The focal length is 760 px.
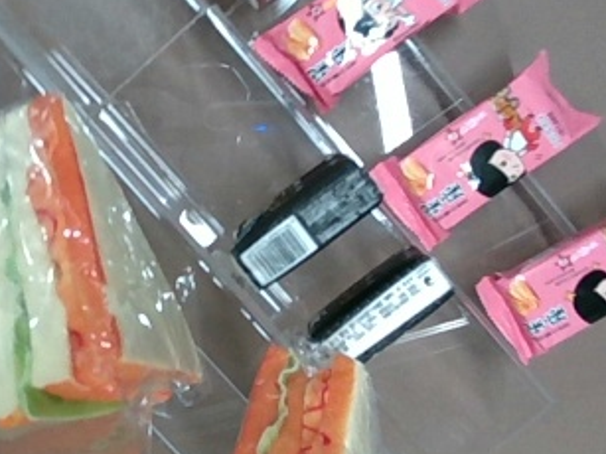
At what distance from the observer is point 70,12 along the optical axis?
47.0 cm

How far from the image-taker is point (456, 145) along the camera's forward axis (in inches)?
17.01

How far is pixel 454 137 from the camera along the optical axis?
431mm

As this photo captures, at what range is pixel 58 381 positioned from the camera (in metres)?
0.244

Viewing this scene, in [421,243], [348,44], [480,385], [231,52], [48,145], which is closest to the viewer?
[48,145]

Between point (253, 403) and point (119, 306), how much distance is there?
0.087 m

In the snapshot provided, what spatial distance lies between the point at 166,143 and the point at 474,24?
0.686 feet

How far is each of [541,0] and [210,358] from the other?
314mm

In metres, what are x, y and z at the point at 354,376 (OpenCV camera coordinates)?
(0.022, 0.064, 0.329)

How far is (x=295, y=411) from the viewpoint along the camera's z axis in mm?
316

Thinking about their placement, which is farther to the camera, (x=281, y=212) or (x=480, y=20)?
(x=480, y=20)

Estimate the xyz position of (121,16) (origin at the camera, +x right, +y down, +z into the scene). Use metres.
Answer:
(-0.114, -0.132, 0.473)

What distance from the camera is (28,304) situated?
0.861 ft

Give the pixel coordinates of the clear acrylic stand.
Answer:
(196, 145)

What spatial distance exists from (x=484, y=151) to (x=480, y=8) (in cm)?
11.2

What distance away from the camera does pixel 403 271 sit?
0.363 metres

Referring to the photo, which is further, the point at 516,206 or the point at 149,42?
the point at 516,206

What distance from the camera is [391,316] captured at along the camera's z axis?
0.363m
